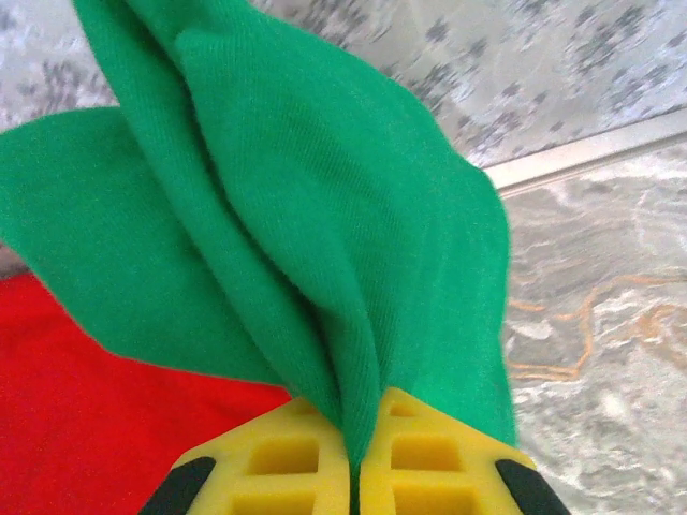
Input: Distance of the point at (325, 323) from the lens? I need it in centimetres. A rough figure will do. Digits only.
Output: 7
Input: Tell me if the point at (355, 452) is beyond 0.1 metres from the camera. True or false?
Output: False.
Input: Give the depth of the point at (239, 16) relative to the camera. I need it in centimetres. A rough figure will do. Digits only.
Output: 7
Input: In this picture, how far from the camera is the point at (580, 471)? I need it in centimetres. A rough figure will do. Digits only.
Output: 27
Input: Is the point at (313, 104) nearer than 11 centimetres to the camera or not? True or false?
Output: True.
